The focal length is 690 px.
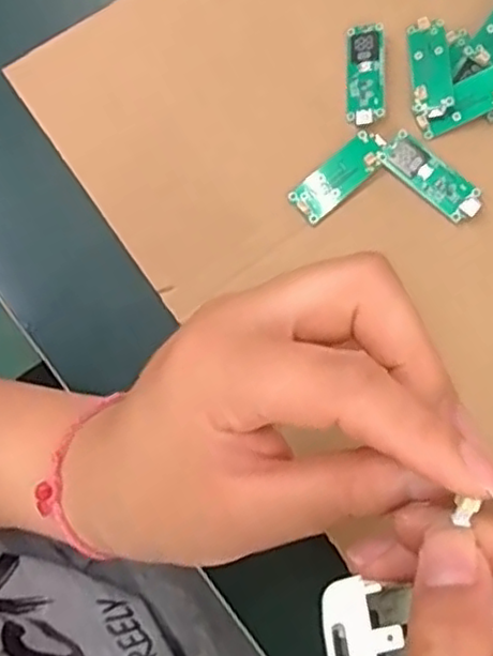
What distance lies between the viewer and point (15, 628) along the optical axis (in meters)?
0.291

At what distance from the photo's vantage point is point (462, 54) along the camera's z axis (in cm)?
30.6

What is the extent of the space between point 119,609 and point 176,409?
194 millimetres

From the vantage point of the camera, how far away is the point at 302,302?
6.94 inches

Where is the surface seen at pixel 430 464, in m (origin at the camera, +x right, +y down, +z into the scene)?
(0.042, 0.030, 0.155)

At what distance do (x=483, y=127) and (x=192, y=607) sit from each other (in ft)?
0.905

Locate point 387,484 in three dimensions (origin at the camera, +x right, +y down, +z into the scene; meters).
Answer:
(0.036, 0.038, 0.176)

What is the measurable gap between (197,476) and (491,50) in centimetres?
24.1

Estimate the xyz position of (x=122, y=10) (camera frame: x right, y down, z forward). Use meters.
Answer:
(-0.061, -0.162, 0.347)

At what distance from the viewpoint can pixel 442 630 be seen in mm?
151

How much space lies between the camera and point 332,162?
0.316m

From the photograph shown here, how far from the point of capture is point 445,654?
0.149 m

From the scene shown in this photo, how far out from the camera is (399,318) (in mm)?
169

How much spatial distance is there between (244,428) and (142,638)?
196mm

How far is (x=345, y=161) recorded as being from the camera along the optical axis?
31.4 centimetres

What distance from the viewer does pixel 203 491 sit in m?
0.184

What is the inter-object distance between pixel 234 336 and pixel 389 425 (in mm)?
46
